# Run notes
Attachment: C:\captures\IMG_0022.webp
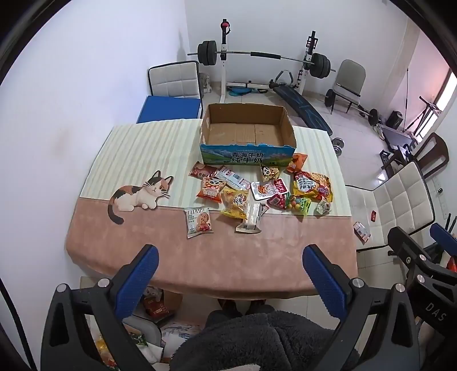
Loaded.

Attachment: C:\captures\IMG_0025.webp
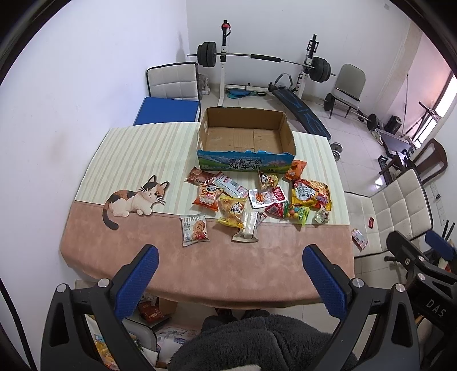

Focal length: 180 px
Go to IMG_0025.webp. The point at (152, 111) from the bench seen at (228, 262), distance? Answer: 123.6 cm or so.
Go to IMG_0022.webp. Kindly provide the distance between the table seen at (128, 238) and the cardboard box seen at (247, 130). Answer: My estimate is 69.3 cm.
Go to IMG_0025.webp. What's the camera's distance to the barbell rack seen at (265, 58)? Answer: The camera is 163.4 cm from the barbell rack seen at (265, 58).
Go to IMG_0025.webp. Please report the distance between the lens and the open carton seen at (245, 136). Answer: The camera is 77.7 cm from the open carton seen at (245, 136).
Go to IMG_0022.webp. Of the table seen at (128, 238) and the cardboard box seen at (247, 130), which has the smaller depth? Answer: The table sits closer.
